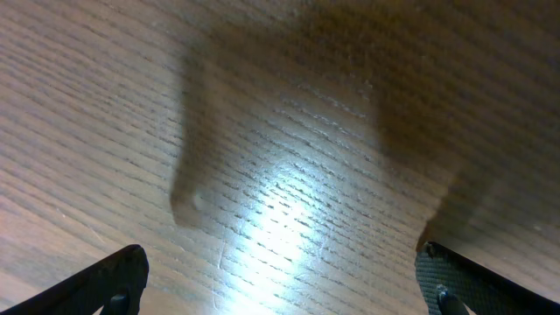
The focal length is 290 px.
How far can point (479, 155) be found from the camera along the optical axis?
0.081 meters

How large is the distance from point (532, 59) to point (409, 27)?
3.1 centimetres

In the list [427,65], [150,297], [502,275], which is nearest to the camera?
[427,65]

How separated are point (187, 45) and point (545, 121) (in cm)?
9.9

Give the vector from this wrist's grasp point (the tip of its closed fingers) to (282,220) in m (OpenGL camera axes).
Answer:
(0.001, 0.012, -0.006)

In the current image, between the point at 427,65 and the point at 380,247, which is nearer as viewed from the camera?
the point at 427,65

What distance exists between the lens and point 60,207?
116 mm

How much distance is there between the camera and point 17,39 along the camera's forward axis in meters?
0.087

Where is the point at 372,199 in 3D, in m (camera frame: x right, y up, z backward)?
(0.029, -0.013, -0.092)

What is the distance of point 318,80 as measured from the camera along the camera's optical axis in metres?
0.079

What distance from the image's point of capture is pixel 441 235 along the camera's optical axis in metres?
0.094

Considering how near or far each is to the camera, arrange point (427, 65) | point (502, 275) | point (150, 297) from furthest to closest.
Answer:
1. point (150, 297)
2. point (502, 275)
3. point (427, 65)

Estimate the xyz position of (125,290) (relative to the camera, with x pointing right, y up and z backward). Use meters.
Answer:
(-0.046, -0.039, -0.084)

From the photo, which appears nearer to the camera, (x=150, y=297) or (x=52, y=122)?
(x=52, y=122)

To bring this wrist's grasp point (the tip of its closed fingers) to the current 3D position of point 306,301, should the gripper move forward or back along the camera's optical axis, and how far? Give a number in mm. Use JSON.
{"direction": "forward", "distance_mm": 22}

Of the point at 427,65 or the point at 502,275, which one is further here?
the point at 502,275

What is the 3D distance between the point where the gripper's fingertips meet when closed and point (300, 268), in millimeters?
19

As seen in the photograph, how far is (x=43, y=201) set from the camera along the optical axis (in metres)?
0.116

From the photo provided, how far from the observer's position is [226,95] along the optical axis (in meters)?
0.085

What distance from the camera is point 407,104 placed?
3.06 inches

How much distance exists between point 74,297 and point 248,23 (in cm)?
7.8

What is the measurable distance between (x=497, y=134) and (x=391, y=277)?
0.061 meters

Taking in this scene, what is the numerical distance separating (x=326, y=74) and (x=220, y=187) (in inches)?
2.04

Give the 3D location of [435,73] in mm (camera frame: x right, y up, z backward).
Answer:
(40, 22, -73)

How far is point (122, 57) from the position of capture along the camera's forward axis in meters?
0.084

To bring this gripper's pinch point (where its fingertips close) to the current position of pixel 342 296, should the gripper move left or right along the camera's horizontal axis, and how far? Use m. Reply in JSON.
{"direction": "right", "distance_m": 0.025}
